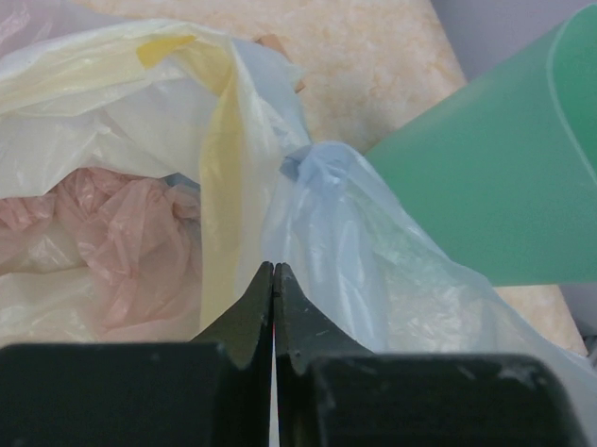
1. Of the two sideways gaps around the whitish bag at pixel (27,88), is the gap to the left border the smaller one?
yes
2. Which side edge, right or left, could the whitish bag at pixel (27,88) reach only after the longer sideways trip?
right
